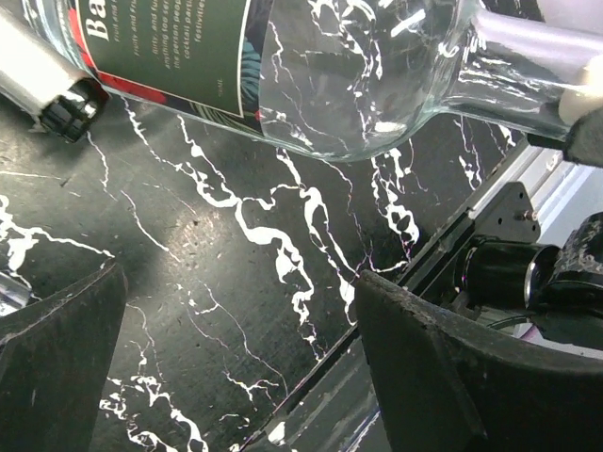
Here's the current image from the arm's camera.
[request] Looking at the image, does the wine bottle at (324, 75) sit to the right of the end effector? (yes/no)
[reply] Yes.
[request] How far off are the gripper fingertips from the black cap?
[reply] 0.092 meters.
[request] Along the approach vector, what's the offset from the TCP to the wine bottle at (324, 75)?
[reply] 0.040 meters.
